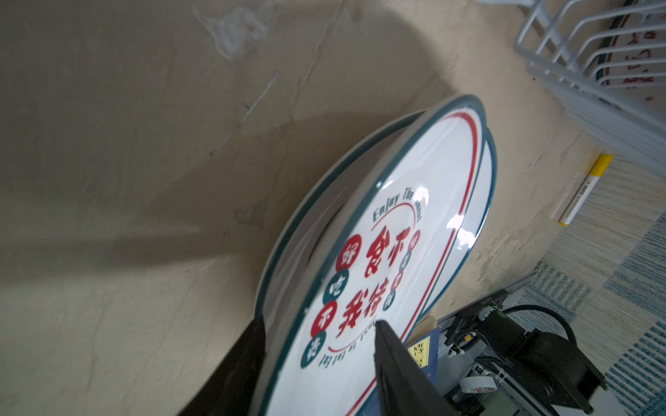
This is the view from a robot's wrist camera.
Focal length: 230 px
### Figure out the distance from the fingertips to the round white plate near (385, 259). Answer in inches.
2.3 inches, roughly.

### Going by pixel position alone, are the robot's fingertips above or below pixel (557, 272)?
In the picture, the robot's fingertips are below pixel (557, 272).

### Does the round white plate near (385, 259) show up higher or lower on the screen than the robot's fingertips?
In the image, the round white plate near (385, 259) appears higher than the robot's fingertips.

